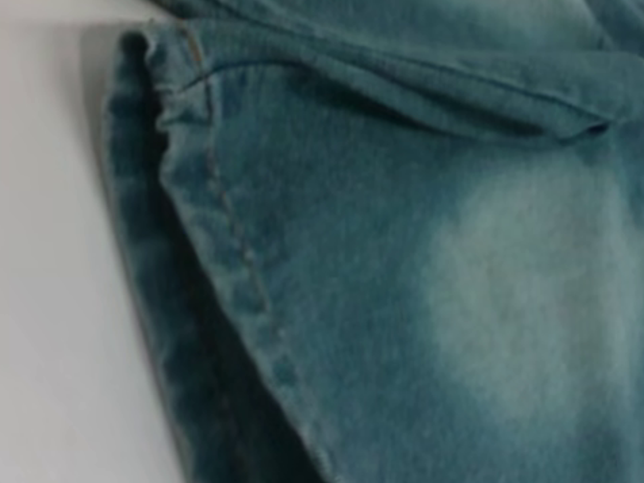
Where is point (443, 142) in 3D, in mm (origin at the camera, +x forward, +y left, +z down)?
(258, -38, -31)

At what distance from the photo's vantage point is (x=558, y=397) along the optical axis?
0.901ft

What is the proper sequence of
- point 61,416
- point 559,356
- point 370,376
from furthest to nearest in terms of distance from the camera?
point 559,356 > point 370,376 > point 61,416

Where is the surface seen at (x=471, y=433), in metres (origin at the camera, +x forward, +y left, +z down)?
(0.237, -0.043, 0.056)

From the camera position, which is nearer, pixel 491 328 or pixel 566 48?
pixel 491 328

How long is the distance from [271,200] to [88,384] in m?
0.06

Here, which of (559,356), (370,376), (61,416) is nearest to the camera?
(61,416)

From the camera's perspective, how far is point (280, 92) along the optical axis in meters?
0.21

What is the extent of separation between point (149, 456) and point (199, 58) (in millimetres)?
85

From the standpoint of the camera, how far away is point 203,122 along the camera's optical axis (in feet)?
0.60

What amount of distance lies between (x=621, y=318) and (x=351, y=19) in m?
0.16

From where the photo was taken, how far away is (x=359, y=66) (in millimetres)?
221

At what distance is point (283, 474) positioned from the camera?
0.18m

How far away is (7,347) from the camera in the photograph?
15.3 centimetres

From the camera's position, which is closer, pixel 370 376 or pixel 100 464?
pixel 100 464

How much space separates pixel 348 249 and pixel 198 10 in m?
0.07

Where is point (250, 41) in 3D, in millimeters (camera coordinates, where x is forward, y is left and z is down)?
(196, 17, -47)

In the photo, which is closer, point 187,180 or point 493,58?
point 187,180

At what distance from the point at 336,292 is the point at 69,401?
75mm

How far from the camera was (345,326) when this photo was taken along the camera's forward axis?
210mm

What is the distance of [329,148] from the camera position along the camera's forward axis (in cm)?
22.1

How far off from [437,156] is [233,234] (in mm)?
90

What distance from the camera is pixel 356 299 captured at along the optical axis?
21.5cm
